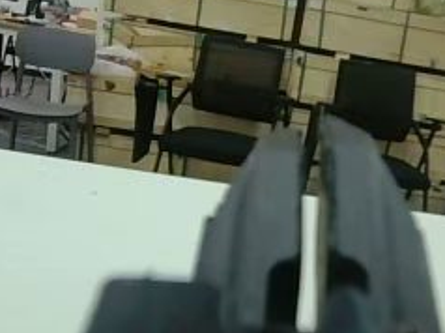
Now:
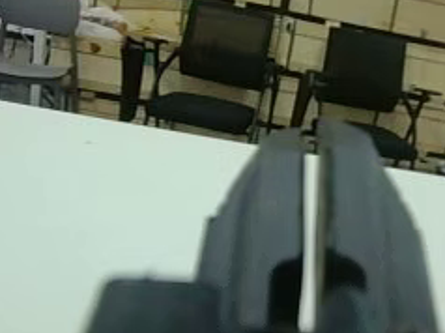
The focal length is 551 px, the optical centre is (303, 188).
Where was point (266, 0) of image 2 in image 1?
[277, 35]
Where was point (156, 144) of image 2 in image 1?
[161, 190]
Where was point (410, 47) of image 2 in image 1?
[420, 77]
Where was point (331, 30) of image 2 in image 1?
[341, 63]
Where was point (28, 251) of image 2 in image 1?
[28, 309]
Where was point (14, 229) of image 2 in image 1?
[15, 285]
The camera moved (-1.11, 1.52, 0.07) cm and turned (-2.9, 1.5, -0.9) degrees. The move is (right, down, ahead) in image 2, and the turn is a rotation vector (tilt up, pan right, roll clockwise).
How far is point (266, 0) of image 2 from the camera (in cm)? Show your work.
In image 1: (277, 35)
Lens distortion: small
Corrected for the turn = (277, 35) rotated by (2.9, -1.5, 0.9) degrees = (265, 4)
Shift in y = 4 - 0 = 4 px, too small to triangulate
Estimated depth ≈ 270.7 cm
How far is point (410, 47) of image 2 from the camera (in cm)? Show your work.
In image 1: (420, 77)
Lens distortion: small
Corrected for the turn = (420, 77) rotated by (2.9, -1.5, 0.9) degrees = (408, 50)
Shift in y = 50 - 47 = 3 px, too small to triangulate
Estimated depth ≈ 284.5 cm
